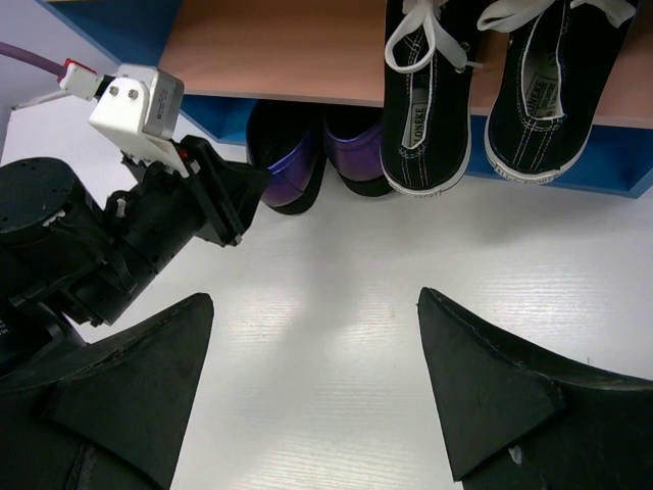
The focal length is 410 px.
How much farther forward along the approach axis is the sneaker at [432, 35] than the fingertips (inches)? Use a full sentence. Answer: The along-axis distance from the fingertips to the sneaker at [432, 35] works out to 6.7 inches.
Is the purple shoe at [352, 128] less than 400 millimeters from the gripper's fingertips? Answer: yes
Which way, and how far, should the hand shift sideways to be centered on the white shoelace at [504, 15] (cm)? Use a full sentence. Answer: The lateral shift required before the jaws line up with the white shoelace at [504, 15] is 10.6 centimeters right.
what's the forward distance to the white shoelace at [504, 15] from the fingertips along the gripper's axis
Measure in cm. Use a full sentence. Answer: Counting only the direction the gripper points, the white shoelace at [504, 15] is ahead of the jaw tips by 16.6 centimeters.
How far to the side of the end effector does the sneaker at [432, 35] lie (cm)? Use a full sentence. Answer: Relative to the jaws, the side-to-side position of the sneaker at [432, 35] is 6.8 centimeters right.
